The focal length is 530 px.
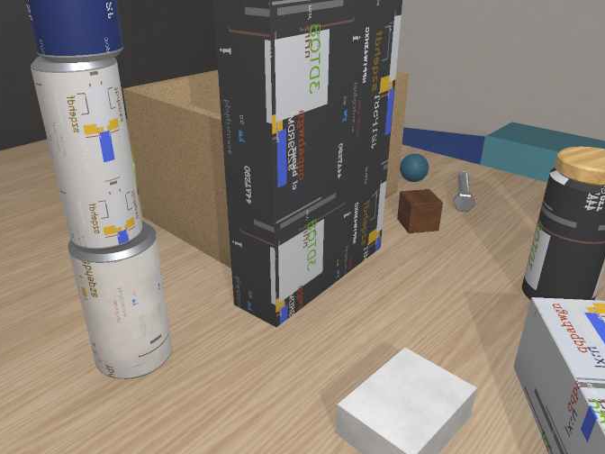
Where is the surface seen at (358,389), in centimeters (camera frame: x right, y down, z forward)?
(4.1, 11.9, 38.8)

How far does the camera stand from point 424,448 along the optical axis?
0.348 meters

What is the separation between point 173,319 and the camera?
1.665 ft

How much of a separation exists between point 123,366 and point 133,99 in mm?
323

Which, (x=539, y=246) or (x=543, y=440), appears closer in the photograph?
(x=543, y=440)

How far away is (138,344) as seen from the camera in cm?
42.0

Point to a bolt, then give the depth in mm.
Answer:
(464,195), 705 mm

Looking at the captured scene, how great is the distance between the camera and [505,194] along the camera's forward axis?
0.767 m

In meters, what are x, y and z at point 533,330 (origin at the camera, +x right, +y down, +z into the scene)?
(0.179, 0.080, 0.414)

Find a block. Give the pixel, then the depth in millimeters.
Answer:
[419, 211], 649 millimeters

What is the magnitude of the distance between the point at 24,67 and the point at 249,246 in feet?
2.224

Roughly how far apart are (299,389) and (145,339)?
0.431ft

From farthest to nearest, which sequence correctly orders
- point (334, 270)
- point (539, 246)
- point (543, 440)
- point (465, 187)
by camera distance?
point (465, 187) → point (334, 270) → point (539, 246) → point (543, 440)

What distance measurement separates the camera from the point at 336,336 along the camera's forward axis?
0.488 metres

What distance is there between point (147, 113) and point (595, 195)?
0.462 m

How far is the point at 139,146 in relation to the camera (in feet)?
2.092

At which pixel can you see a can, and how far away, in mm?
(90, 150), 344 mm

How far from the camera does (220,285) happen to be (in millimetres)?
559

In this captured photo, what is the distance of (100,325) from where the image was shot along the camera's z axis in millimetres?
407

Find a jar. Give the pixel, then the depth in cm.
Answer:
[578, 223], 47.0 cm

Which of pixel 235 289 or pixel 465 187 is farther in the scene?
pixel 465 187
